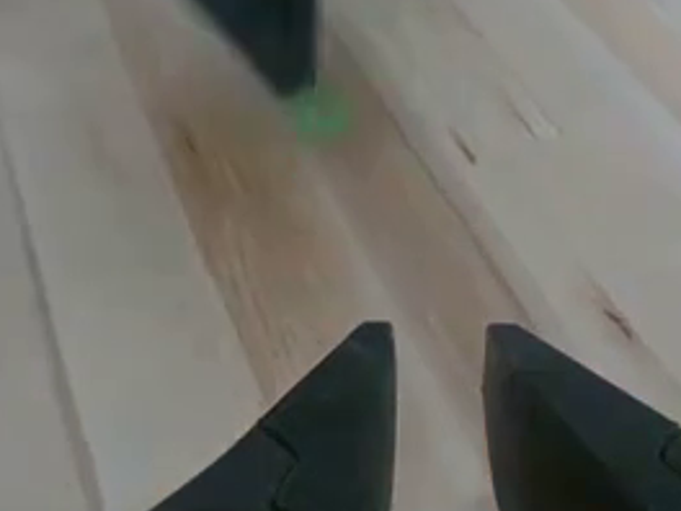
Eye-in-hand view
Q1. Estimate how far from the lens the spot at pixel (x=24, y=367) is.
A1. Approx. 218 millimetres

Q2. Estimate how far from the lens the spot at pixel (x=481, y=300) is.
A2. Approx. 241 millimetres

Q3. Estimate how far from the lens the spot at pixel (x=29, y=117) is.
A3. Approx. 273 millimetres

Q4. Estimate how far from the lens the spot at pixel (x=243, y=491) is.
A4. Approx. 64 millimetres

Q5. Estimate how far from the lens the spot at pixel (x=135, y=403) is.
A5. Approx. 214 millimetres

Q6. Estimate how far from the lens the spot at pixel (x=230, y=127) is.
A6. Approx. 276 millimetres

